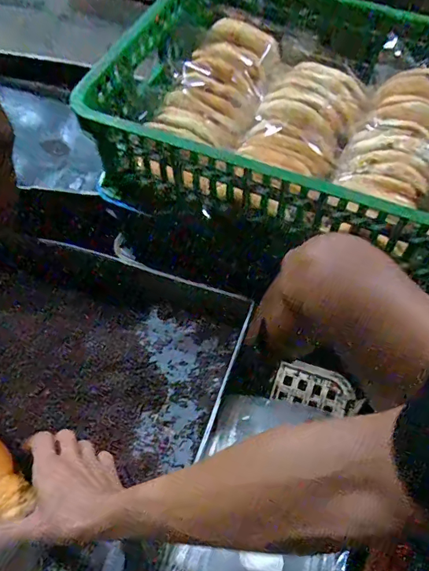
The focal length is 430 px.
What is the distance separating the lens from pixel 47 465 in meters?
0.390

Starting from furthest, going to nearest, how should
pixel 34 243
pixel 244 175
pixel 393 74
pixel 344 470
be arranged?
pixel 393 74 > pixel 34 243 > pixel 244 175 > pixel 344 470

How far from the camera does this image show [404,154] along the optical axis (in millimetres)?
672

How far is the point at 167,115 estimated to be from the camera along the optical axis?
72.7cm

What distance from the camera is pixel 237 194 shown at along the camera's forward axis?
611 millimetres

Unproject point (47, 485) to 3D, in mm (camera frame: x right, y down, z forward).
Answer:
(-155, 187, 374)

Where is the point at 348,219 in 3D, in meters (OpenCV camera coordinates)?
(0.165, -0.073, 0.556)

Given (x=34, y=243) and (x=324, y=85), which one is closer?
(x=34, y=243)

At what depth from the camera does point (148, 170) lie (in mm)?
655

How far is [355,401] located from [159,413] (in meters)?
0.266

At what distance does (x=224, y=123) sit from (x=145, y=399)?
1.484ft

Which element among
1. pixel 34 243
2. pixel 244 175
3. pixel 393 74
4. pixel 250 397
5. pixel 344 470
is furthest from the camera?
pixel 393 74

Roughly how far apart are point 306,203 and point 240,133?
0.236 metres

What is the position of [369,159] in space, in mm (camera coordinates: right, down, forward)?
(222, -166, 664)

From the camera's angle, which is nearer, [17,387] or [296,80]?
[17,387]

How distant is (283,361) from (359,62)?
498 mm

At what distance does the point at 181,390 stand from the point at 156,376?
0.042 meters

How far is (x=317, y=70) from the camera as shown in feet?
2.618

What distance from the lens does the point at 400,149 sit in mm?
674

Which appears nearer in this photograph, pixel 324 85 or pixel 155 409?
pixel 155 409

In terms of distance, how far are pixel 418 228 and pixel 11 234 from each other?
531 millimetres

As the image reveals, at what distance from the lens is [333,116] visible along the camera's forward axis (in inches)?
29.28

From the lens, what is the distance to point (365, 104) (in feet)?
2.516
